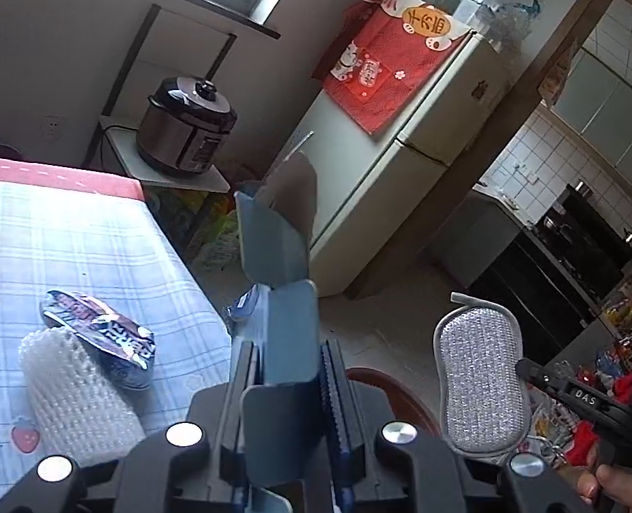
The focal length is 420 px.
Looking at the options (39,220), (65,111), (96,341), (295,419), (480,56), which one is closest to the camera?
(295,419)

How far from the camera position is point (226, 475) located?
7.1 centimetres

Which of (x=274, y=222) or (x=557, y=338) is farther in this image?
(x=557, y=338)

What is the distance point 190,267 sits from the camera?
1.684 m

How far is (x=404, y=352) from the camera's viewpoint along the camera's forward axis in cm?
219.3

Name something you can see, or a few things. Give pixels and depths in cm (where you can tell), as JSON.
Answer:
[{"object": "white foam net sleeve", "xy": [77, 395]}, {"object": "crumpled foil wrapper", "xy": [103, 329], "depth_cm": 33.6}, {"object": "flattened blue cardboard box", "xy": [280, 292], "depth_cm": 10.9}]

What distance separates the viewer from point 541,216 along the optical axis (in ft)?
10.990

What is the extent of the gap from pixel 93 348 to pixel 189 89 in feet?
3.486

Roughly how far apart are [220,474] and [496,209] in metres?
3.397

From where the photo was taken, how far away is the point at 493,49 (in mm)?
1334

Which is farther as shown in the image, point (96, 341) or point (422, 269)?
point (422, 269)

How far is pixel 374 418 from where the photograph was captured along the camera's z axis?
89mm

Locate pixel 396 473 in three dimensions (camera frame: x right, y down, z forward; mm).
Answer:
(16, 42, 73)

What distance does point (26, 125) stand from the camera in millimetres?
1129

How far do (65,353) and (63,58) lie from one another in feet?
3.959

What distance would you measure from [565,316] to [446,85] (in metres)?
2.323

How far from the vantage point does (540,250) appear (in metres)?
2.925

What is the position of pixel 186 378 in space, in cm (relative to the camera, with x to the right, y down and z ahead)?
(-12.6, 12.1, 38.8)
